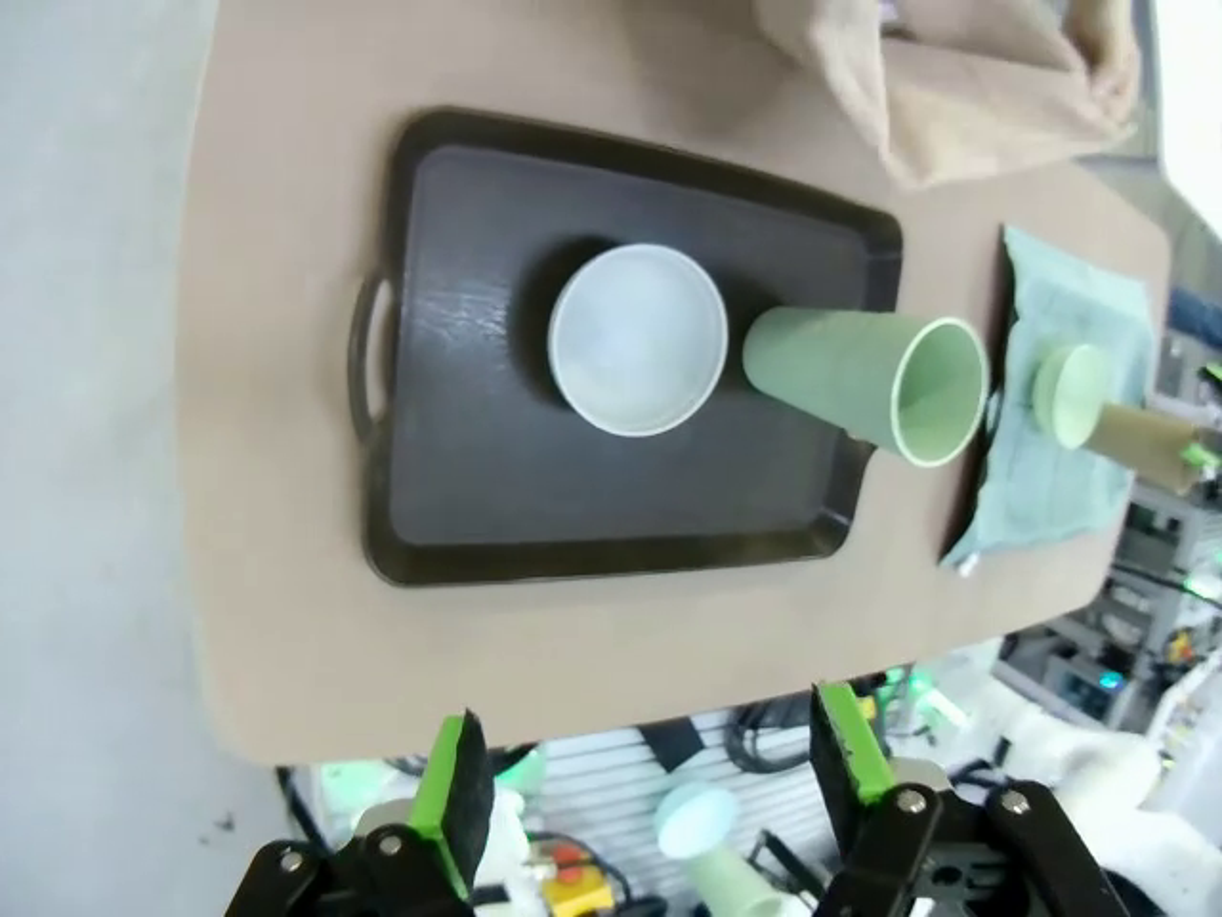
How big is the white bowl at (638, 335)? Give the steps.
True span ≈ 12.8 cm
Edge pixels: (637, 245), (637, 436)
Span in the image = 436 − 245 = 191 px
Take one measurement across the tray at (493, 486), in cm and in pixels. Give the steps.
True span ≈ 31.0 cm
Edge pixels: (581, 575), (650, 148)
Span in the image = √((650 − 581)² + (575 − 148)²) = 433 px
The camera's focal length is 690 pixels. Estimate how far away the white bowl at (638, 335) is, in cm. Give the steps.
Depth = focal length × true span / span in the image = 690 × 12.8 / 191 = 46.2 cm
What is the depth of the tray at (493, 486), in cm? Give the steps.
Depth = focal length × true span / span in the image = 690 × 31.0 / 433 = 49.4 cm
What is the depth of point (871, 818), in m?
0.091
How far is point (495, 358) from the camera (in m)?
0.438
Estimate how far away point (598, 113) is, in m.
0.422
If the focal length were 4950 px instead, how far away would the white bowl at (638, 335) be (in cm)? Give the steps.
Depth = focal length × true span / span in the image = 4950 × 12.8 / 191 = 331.7 cm
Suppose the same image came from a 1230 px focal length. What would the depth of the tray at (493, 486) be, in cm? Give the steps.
Depth = focal length × true span / span in the image = 1230 × 31.0 / 433 = 88.1 cm
